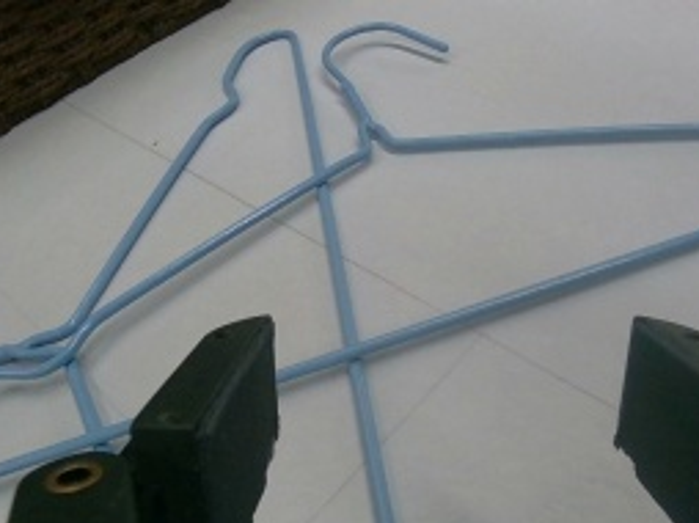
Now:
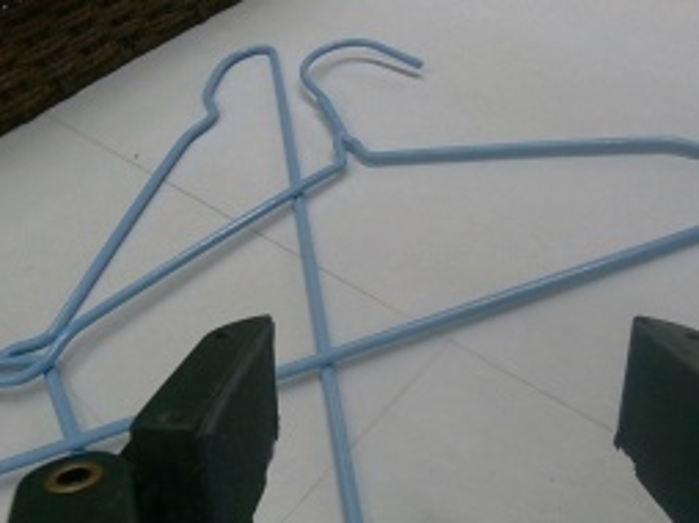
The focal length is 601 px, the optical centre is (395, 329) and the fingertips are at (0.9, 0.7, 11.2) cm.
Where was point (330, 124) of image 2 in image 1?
[353, 110]
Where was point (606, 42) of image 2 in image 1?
[640, 25]
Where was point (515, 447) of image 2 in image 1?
[552, 446]
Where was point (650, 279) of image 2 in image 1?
[692, 271]
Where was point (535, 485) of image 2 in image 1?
[573, 487]
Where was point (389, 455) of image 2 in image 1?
[420, 453]
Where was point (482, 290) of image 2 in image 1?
[515, 283]
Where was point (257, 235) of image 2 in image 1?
[280, 224]
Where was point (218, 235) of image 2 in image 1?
[241, 224]
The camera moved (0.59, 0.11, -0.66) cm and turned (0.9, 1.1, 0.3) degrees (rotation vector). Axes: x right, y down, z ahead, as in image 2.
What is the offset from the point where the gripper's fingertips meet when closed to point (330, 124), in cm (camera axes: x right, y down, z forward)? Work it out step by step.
Same point in image 1: (353, 110)
Lens distortion: small
Without the rotation = (353, 110) rotated by (-0.9, -1.1, -0.3) degrees = (341, 121)
Parallax in x = 341 - 330 = 11 px
Pixels from centre = 341 - 395 = -54 px
Depth = (focal length * move right - pixels from centre * move ahead) / parallax = (601 * 0.59 - (-54) * (-0.66)) / 11 = (354.59 - 35.64) / 11 = 318.95 / 11 = 29.0 cm
Right of the camera = (x - centre x) * depth / focal length = (330 - 395) * 29.0 / 601 = -3.1 cm
Down from the camera = (y - centre y) * depth / focal length = (124 - 329) * 29.0 / 601 = -9.9 cm
Offset = (right, down, depth) - fingertips = (-3.1, -9.9, 29.0) - (0.9, 0.7, 11.2) = (-4.0, -10.6, 17.8) cm
Between the fingers? no
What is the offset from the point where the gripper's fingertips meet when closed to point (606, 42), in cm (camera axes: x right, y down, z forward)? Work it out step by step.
Same point in image 1: (640, 25)
Lens distortion: small
Without the rotation = (640, 25) rotated by (-0.9, -1.1, -0.3) degrees = (623, 38)
Parallax in x = 623 - 606 = 17 px
Pixels from centre = 623 - 395 = 228 px
Depth = (focal length * move right - pixels from centre * move ahead) / parallax = (601 * 0.59 - 228 * (-0.66)) / 17 = (354.59 - (-150.48)) / 17 = 505.07 / 17 = 29.7 cm
Right of the camera ≈ 10.6 cm
Down from the camera ≈ -14.3 cm
Offset = (right, down, depth) - fingertips = (10.6, -14.3, 29.7) - (0.9, 0.7, 11.2) = (9.7, -15.0, 18.5) cm
Between the fingers? no
